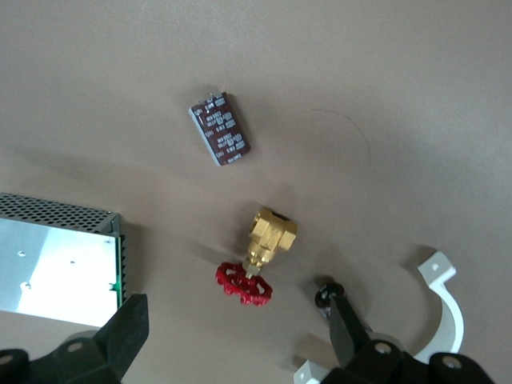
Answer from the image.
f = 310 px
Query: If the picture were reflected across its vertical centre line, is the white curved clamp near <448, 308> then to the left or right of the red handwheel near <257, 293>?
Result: left
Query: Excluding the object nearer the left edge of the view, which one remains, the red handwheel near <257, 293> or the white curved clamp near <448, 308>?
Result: the white curved clamp
